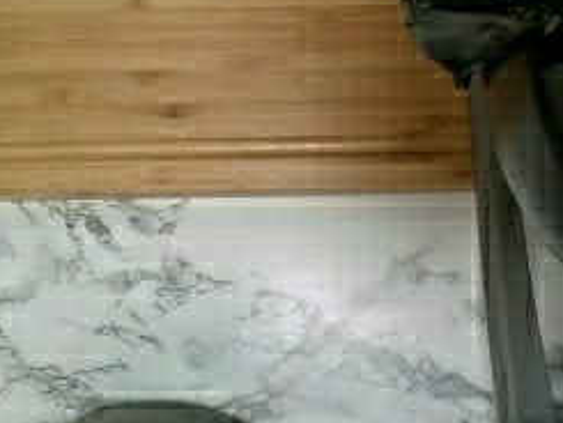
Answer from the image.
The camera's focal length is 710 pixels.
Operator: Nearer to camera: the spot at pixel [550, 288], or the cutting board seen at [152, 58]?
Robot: the spot at pixel [550, 288]
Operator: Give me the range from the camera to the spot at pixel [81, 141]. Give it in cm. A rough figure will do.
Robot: 33 centimeters
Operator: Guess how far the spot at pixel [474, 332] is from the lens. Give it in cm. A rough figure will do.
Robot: 31 centimeters
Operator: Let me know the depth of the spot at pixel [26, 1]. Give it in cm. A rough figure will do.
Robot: 34 centimeters
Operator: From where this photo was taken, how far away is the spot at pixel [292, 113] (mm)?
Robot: 318 millimeters
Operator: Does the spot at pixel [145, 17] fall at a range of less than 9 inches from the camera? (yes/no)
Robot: no
